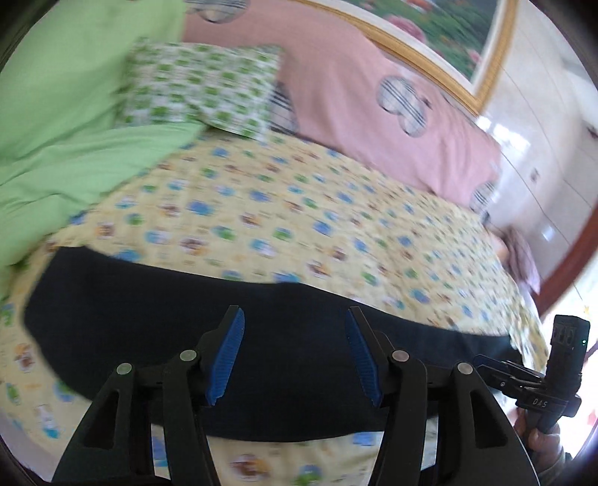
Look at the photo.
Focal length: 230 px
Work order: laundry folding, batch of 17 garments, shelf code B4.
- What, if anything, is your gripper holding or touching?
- Nothing that can be seen between its fingers.
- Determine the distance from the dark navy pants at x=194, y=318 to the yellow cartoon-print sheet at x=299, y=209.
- 10.8 inches
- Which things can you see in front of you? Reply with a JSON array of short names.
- ["bed", "yellow patterned sheet", "dark garment", "green bedding", "green and white pillow", "pink headboard cover", "framed picture", "black gripper", "handheld black device", "hand"]
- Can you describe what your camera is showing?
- A black gripper with blue pads is over a bed where a dark garment lies on a yellow patterned sheet, with bedding, a pillow and a pink headboard cover behind it and a hand near a black device on the right.
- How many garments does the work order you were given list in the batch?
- The work order lists 17 garments.
